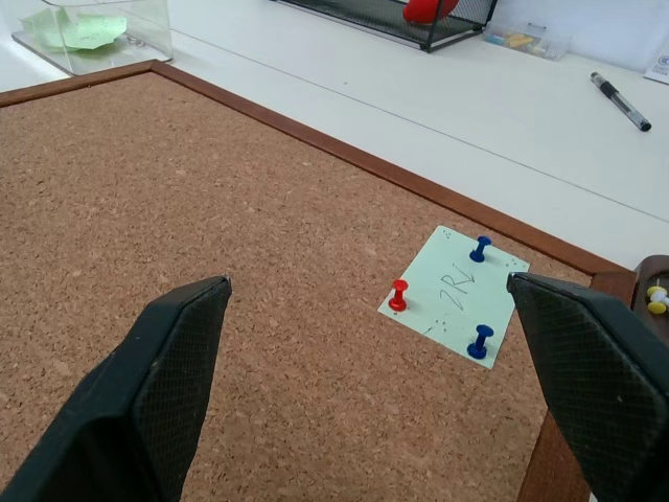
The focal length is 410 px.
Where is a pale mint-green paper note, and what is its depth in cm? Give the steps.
Position in the image: (454, 297)
Edge pixels: (411, 263), (510, 315)
Size in the image = √((510 − 411)² + (315 − 263)²) = 112 px
True size ≈ 4.9 cm
Distance = focal length × true size ÷ size in the image = 410 × 4.9 ÷ 112 = 17.9 cm
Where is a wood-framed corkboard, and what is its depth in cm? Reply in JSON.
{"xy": [210, 261], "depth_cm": 18.3}
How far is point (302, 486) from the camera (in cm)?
12.0
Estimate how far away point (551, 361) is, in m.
0.085
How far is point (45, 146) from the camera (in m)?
0.238
